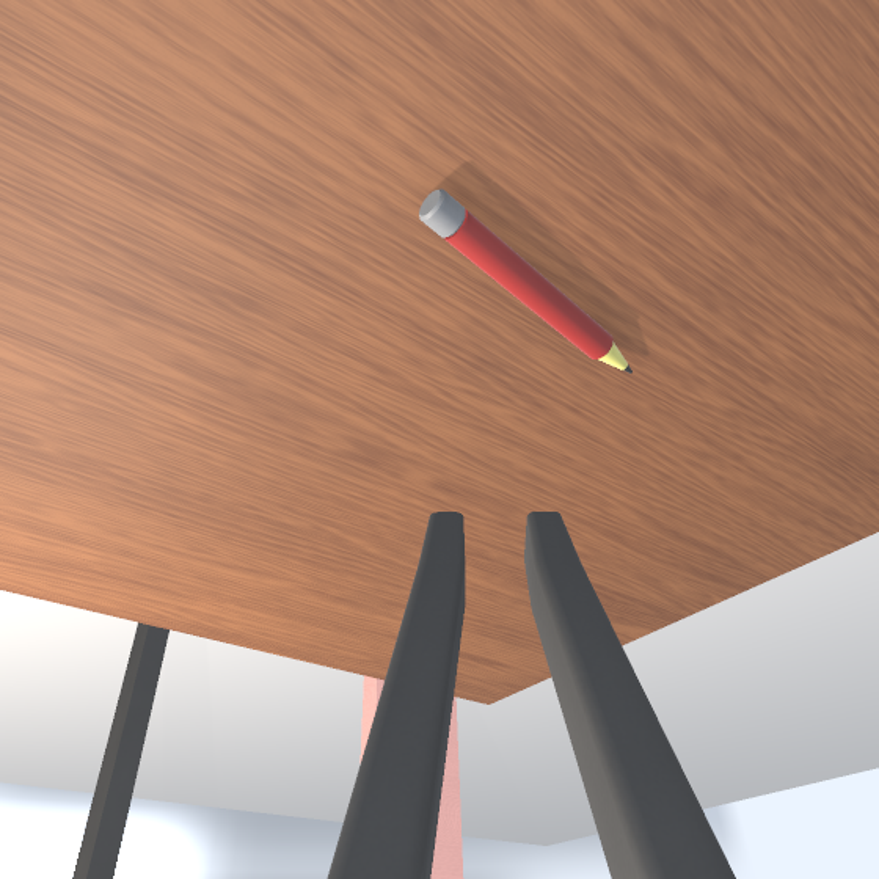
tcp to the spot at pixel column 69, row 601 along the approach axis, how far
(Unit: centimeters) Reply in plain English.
To be level with the spot at pixel column 69, row 601, the gripper must still advance 18.4 centimeters.
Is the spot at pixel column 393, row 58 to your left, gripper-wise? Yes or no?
Yes.
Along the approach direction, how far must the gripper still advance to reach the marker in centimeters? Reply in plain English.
Looking down the gripper's axis, the fingertips are behind the marker by 10.2 centimeters.
